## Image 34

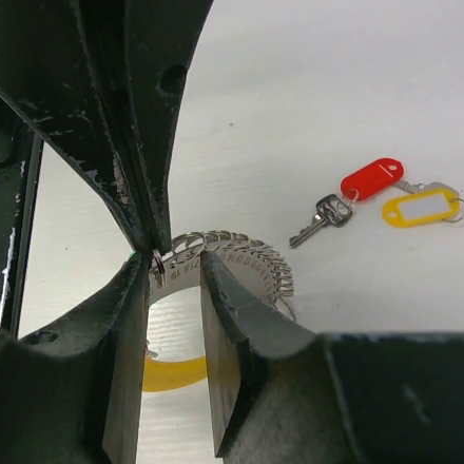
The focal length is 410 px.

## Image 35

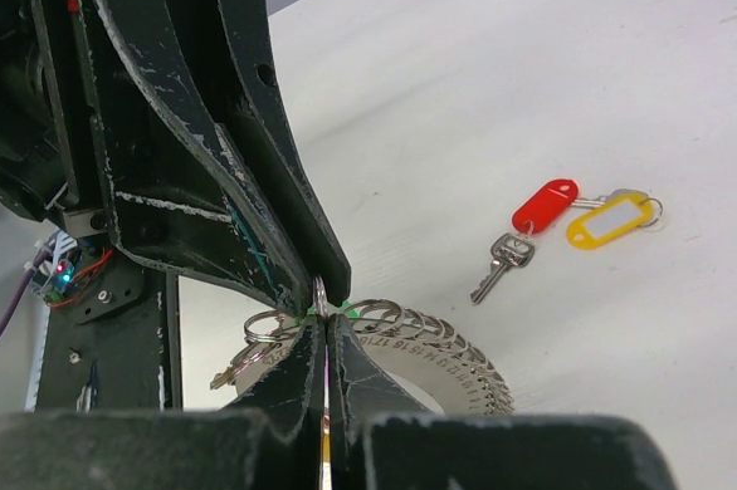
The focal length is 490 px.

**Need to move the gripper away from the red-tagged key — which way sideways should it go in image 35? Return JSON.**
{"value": "left"}

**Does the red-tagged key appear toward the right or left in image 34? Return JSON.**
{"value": "right"}

